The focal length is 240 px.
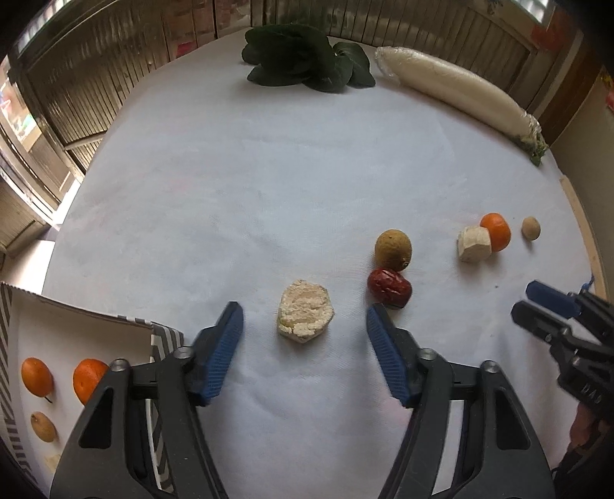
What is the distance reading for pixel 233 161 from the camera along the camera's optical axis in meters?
0.171

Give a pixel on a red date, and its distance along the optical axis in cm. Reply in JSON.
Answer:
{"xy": [388, 286], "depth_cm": 12.1}

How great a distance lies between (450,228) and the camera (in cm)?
16.0

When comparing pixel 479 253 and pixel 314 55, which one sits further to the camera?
pixel 314 55

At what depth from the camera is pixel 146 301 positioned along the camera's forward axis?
122mm

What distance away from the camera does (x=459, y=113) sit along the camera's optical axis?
9.68 inches

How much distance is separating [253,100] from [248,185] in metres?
0.122

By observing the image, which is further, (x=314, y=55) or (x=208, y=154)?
(x=314, y=55)

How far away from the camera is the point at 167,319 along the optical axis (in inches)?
4.70

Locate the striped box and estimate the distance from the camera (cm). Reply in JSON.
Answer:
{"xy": [163, 338], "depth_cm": 9.1}

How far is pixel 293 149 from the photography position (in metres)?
0.179

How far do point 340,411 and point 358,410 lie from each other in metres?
0.011

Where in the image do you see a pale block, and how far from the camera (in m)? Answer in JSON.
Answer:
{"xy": [474, 243], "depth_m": 0.131}

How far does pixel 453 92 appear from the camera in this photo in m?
0.223

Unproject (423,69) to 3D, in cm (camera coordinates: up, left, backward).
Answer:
(23.8, -15.8, -21.2)

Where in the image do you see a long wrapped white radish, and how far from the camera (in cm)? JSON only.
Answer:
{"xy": [457, 90], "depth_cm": 21.8}

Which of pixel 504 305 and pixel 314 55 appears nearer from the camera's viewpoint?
pixel 504 305

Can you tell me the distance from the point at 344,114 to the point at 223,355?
8.94 inches

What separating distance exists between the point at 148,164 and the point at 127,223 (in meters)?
0.062

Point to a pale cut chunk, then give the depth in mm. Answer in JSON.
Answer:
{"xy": [304, 313], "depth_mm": 114}

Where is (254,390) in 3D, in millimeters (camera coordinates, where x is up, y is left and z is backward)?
(-75, 26, -108)

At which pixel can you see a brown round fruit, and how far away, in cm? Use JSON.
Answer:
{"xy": [392, 244], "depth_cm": 12.7}

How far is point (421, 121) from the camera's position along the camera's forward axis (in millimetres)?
218
